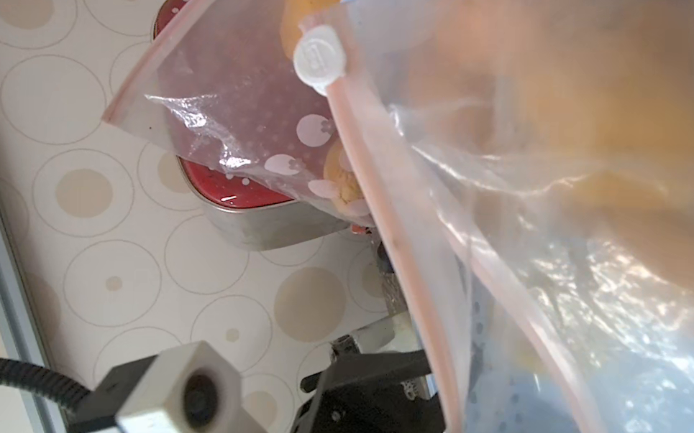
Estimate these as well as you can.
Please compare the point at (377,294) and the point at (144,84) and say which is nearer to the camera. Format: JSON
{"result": "point at (144,84)"}

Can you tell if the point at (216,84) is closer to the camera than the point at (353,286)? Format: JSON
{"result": true}

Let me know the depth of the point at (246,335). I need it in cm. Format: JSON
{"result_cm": 74.4}

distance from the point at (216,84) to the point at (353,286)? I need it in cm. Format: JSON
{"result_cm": 47.0}

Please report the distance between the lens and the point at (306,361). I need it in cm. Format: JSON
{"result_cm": 76.1}

